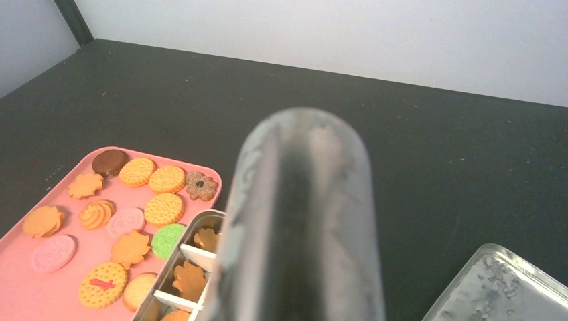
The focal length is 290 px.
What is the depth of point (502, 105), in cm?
49.5
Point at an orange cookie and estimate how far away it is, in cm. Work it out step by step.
Pixel: (134, 174)
Endpoints: (125, 184), (149, 159)
Size in pixels = √((149 − 125)² + (184 − 159)²) = 35 px
True size ≈ 4.6 cm
Distance from the camera = focal length × true size / size in pixels = 290 × 4.6 / 35 = 38.1 cm
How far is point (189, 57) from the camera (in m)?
0.641
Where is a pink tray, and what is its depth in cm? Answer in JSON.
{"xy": [40, 294], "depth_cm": 30.2}
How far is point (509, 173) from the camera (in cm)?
39.6
